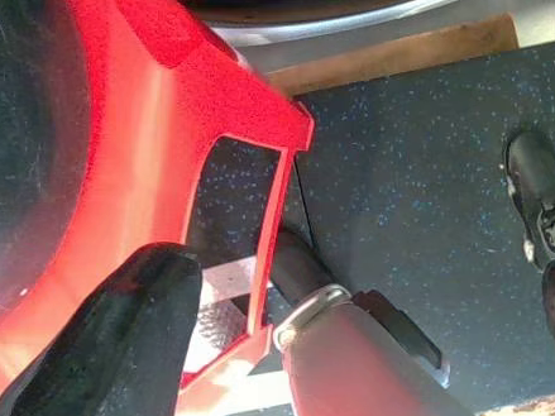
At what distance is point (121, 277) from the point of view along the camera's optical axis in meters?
0.081

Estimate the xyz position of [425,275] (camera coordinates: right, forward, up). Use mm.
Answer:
(198, 669, -90)

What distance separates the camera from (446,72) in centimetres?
63.5

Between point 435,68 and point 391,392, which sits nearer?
point 391,392

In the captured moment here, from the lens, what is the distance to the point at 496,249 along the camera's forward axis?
0.662 meters

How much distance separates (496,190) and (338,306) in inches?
16.45

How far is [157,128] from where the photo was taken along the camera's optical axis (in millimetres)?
252

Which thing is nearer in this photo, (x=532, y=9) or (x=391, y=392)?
(x=391, y=392)

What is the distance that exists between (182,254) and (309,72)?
0.642m

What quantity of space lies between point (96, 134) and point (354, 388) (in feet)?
0.533

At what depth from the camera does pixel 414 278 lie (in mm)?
670

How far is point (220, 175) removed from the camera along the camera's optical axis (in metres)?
0.643

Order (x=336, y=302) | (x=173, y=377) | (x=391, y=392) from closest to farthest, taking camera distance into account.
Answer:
(x=173, y=377) < (x=391, y=392) < (x=336, y=302)

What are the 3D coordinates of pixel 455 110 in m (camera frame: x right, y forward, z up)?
(0.228, 0.641, 0.125)

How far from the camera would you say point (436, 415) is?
0.603 feet

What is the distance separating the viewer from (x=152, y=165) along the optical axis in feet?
0.852

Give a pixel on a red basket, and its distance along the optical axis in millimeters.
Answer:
[154, 133], 253 millimeters

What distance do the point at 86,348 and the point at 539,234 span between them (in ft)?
2.097
